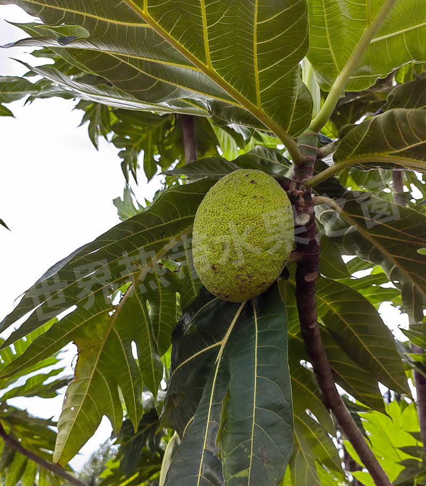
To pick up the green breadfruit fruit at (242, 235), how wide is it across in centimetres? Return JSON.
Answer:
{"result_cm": 12.8}
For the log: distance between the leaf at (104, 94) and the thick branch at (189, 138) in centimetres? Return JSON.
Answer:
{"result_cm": 42.6}
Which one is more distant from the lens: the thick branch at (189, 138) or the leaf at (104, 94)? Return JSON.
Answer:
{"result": "thick branch"}
